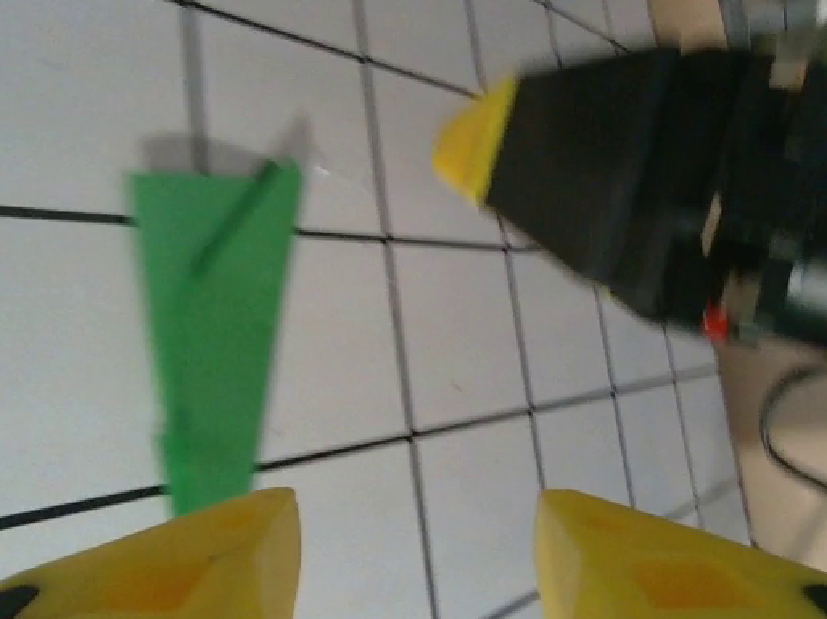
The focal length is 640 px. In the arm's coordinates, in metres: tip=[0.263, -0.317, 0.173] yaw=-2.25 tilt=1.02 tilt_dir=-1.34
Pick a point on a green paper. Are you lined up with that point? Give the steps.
Green paper: pixel (213, 235)
Where the gripper would land if lowered vertically: (59, 491)
Error right in the image ≈ 0.043 m
Error up in the image ≈ 0.099 m
Image right, in the arm's axes = (cos(yaw), sin(yaw)) = (cos(-2.25), sin(-2.25)) = (-0.628, -0.778)
Image up, in the arm's axes = (-sin(yaw), cos(yaw)) = (0.778, -0.628)
Move = error right * image right + error up * image up = 0.043 * (-0.628, -0.778) + 0.099 * (0.778, -0.628) = (0.050, -0.096) m
Goal = tip + move = (0.263, -0.317) + (0.050, -0.096) = (0.313, -0.413) m
Length of the move = sqrt(0.050^2 + (-0.096)^2) = 0.108 m
Lined up (within 0.02 m)? 0.108 >= 0.02, so no
